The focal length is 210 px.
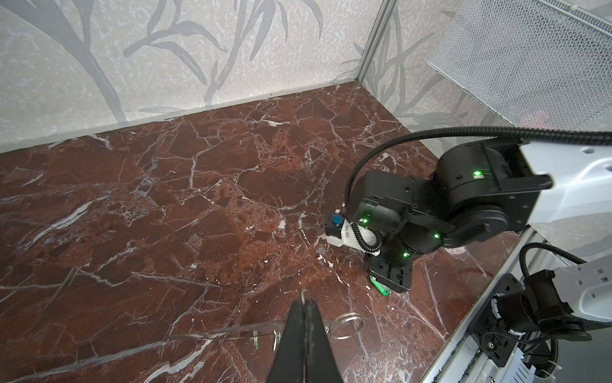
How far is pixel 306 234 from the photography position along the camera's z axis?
452 millimetres

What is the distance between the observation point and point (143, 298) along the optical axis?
1.097ft

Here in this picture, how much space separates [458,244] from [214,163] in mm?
474

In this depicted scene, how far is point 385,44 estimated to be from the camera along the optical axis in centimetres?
77.3

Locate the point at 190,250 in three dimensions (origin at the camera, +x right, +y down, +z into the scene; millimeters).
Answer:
(-205, 101, 386)

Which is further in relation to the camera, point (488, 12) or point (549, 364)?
point (488, 12)

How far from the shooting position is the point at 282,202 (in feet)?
1.575

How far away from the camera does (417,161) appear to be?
66.2cm

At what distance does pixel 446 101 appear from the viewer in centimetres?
68.1

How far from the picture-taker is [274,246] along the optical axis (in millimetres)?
423

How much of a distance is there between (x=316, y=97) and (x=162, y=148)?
18.82 inches

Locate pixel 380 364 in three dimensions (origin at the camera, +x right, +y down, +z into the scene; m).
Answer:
(0.125, 0.269, 0.356)

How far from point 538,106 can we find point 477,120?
0.451ft

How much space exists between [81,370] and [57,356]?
0.120ft

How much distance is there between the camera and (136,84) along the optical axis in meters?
0.488

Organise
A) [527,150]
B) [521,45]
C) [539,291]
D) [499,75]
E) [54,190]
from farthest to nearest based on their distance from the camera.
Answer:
[499,75] → [521,45] → [54,190] → [539,291] → [527,150]

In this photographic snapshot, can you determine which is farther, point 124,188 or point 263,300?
point 124,188
